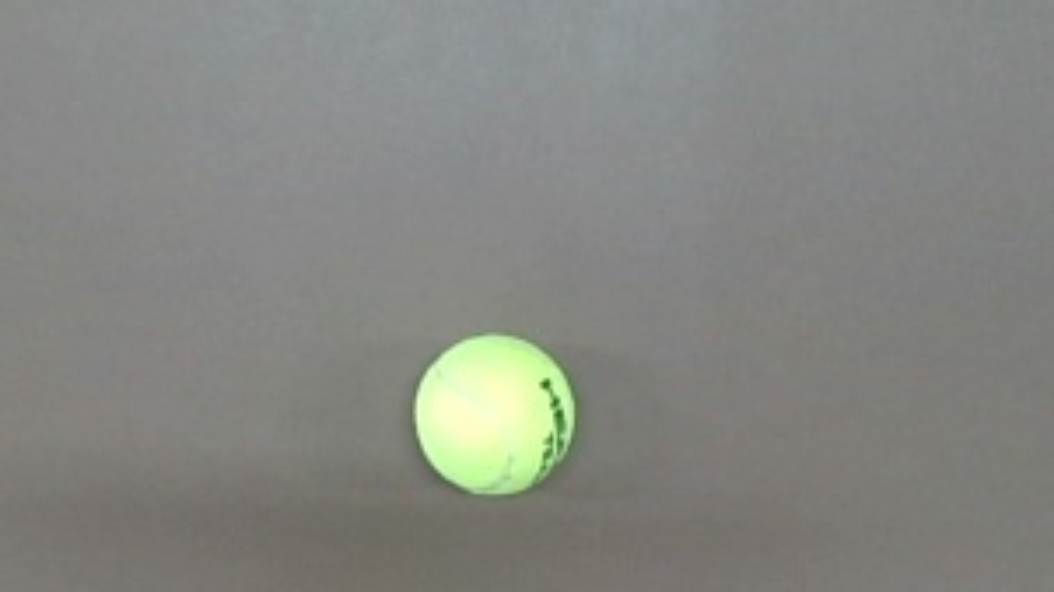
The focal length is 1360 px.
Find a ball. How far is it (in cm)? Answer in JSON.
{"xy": [495, 422], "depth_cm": 54.5}
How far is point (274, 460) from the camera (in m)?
0.60
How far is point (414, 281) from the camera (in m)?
0.59
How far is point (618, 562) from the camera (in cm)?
60.7
